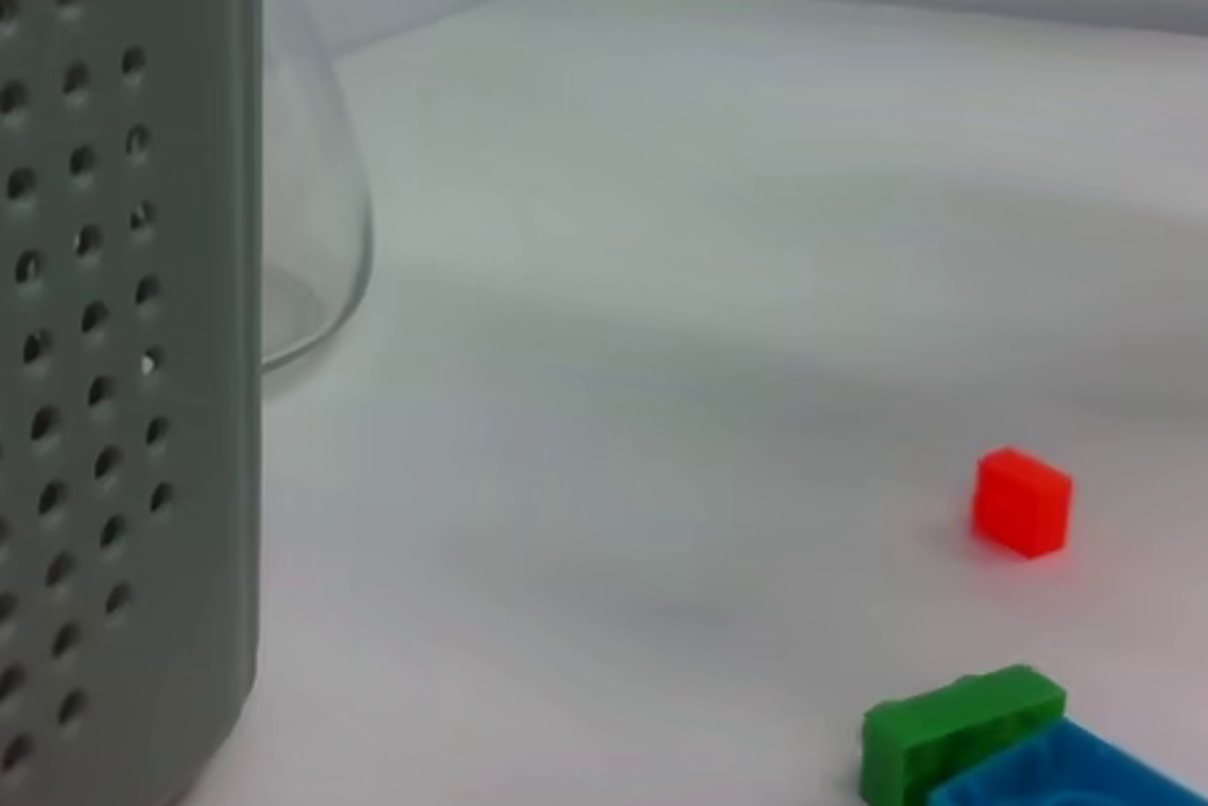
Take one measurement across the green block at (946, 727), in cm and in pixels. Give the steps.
Actual size ≈ 3.3 cm
Opposite edges: (863, 788), (1029, 668)
Size in the image = √((1029 − 863)² + (788 − 668)²) = 205 px
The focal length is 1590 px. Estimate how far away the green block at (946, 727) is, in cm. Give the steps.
Depth = focal length × actual size ÷ size in the image = 1590 × 3.3 ÷ 205 = 25.6 cm
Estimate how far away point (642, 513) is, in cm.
33.0
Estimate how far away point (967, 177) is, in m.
0.534
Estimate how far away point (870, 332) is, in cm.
41.6
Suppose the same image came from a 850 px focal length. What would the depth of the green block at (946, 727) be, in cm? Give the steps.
Depth = focal length × actual size ÷ size in the image = 850 × 3.3 ÷ 205 = 13.7 cm
